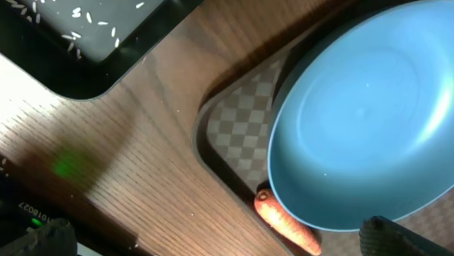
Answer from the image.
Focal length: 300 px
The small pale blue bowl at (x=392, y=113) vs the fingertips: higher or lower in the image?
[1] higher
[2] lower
1
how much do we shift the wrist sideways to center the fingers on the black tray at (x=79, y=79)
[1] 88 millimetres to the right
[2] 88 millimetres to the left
2
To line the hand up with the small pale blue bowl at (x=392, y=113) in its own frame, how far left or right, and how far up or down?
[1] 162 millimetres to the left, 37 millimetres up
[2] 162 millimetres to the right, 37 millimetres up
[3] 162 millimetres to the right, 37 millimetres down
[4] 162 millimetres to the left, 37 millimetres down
3
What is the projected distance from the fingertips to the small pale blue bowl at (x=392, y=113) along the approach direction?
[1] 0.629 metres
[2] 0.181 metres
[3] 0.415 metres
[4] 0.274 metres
2
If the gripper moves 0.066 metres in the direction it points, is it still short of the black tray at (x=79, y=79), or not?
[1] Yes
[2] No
1
